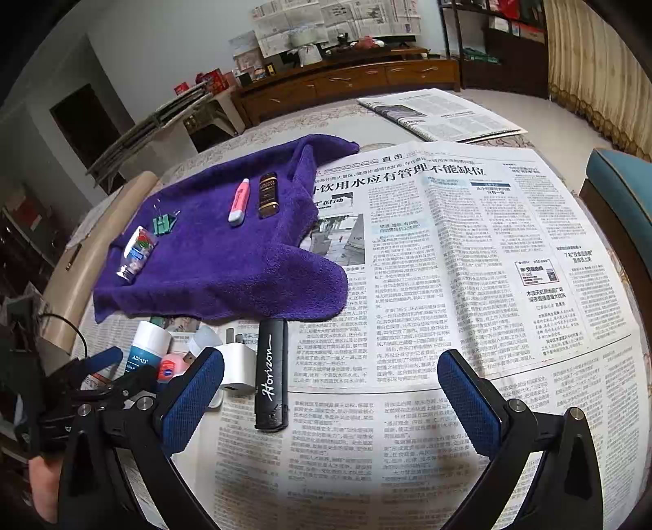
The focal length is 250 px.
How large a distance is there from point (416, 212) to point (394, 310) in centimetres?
9.6

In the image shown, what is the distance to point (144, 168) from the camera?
1.178 meters

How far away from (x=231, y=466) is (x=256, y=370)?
0.248ft

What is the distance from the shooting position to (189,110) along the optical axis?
112.1cm

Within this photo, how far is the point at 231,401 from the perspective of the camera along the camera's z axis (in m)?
0.156

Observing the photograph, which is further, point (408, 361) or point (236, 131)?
point (236, 131)

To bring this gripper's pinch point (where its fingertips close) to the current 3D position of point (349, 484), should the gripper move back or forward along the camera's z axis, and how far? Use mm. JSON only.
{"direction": "back", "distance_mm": 20}

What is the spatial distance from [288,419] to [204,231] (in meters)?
0.233

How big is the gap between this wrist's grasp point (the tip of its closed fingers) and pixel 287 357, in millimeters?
50

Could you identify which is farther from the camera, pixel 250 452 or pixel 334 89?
pixel 334 89

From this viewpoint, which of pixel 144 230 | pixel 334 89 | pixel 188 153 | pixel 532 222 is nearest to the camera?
pixel 532 222

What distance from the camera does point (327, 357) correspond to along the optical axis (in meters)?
0.159

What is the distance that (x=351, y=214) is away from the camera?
0.227m

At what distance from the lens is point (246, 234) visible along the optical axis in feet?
0.803

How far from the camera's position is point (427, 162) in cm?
23.6

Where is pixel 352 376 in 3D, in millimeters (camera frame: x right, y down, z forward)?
(14, 61, 148)

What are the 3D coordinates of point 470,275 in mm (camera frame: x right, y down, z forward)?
(100, -2, 160)

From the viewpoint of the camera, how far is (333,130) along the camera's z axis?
35.3cm

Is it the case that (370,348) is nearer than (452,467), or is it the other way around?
(452,467)

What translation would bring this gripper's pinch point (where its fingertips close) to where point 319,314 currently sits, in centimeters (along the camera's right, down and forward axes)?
(-0.9, -1.1, 4.6)

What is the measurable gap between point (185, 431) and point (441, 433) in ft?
0.424

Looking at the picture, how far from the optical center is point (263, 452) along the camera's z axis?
13.0 centimetres

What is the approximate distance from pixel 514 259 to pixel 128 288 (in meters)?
0.370

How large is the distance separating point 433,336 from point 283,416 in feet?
0.349

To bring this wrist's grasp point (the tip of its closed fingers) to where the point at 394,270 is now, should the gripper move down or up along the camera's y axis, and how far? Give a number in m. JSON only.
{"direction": "up", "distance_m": 0.043}

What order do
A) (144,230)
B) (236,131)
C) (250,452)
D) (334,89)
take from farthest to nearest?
(236,131) → (334,89) → (144,230) → (250,452)

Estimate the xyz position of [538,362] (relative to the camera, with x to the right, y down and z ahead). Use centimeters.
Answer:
(13.1, 5.3, 11.2)
